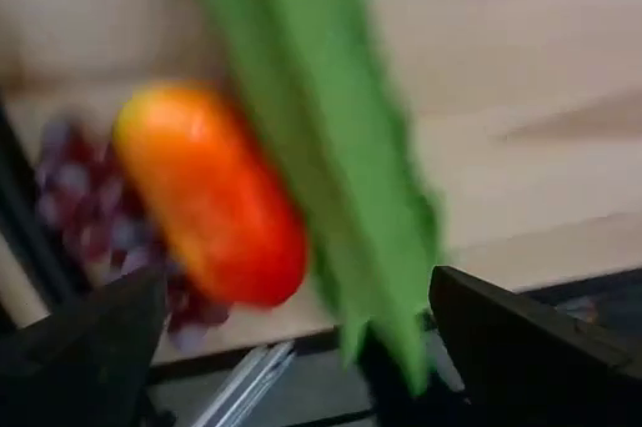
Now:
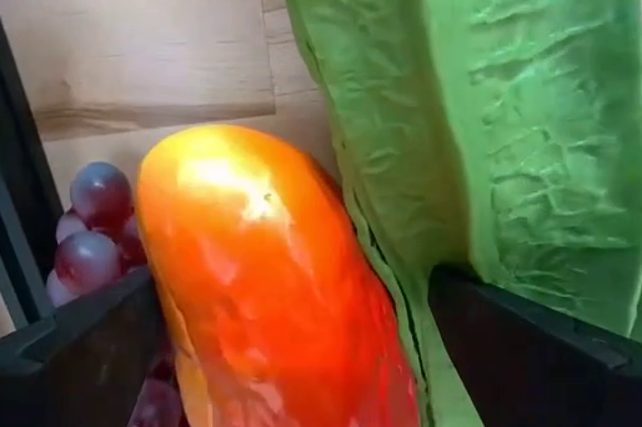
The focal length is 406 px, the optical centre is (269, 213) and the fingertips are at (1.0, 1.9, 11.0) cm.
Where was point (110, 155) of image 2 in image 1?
[62, 108]
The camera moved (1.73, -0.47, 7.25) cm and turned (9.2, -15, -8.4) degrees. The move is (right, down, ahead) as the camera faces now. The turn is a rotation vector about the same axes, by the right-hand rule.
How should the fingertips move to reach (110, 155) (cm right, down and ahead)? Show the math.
In image 1: (62, 108)
Lens distortion: small
With the camera's turn undone = (62, 108) rotated by (-9.2, 15, 8.4) degrees = (197, 163)
Shift in x = 197 - 110 = 87 px
Pixels from centre = 197 - 269 = -72 px
Depth = (focal length × move right - pixels from centre × move ahead) / shift = (406 × 1.73 - (-72) × 7.25) / 87 = (702.38 - (-522)) / 87 = 1224.38 / 87 = 14.1 cm
Right of the camera = (x - centre x) × depth / focal length = (110 - 269) × 14.1 / 406 = -5.5 cm
Down from the camera = (y - centre y) × depth / focal length = (155 - 213) × 14.1 / 406 = -2.0 cm
Offset = (right, down, depth) - fingertips = (-5.5, -2.0, 14.1) - (1.0, 1.9, 11.0) = (-6.5, -3.9, 3.1) cm
If I closed now, would that point be between the fingertips? no
